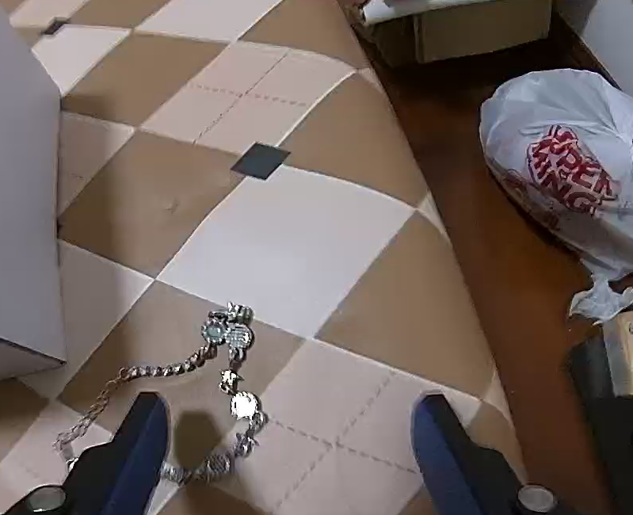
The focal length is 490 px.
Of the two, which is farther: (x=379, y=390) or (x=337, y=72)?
(x=337, y=72)

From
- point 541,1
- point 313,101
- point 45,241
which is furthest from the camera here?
point 541,1

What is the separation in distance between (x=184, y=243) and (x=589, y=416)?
55.2cm

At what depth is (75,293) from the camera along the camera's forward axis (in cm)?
14.5

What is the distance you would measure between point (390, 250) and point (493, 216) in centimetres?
52.3

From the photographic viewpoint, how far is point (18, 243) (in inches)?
4.90

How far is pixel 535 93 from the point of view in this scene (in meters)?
0.566

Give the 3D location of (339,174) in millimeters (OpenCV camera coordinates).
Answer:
(7, -26, 152)

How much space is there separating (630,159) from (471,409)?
1.489ft

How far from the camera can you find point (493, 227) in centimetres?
61.1

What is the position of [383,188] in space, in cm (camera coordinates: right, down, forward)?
(2.1, -2.1, 14.9)

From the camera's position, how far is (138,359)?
0.446ft

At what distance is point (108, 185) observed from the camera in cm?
15.9

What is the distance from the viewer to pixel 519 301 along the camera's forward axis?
1.885 ft

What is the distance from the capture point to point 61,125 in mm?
173

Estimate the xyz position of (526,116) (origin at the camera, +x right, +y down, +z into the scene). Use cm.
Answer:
(25.8, -17.4, 54.3)

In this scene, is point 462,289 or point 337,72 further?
point 337,72

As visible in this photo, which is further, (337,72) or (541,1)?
(541,1)

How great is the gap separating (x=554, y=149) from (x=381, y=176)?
15.67 inches

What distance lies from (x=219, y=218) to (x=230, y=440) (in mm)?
67

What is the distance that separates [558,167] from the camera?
45.6 centimetres

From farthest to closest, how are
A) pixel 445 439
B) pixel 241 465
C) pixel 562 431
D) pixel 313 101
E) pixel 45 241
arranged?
pixel 562 431 > pixel 313 101 > pixel 45 241 > pixel 241 465 > pixel 445 439

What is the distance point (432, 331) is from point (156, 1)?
0.186 meters
